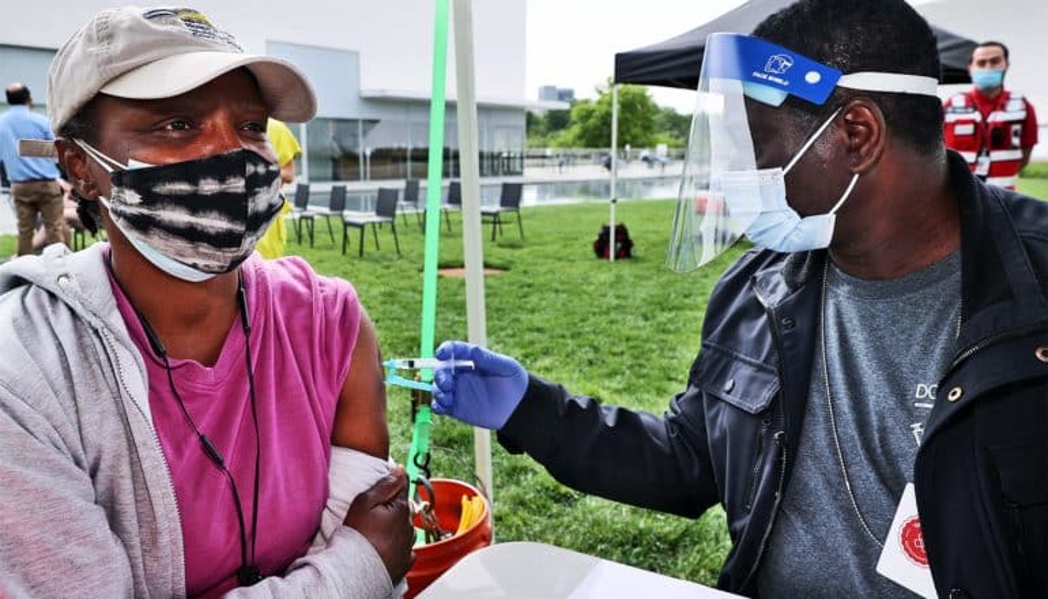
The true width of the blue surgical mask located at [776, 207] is 157 millimetres.
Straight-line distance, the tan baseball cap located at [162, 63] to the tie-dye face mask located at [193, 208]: 124 millimetres.
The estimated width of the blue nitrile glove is 105 millimetres.
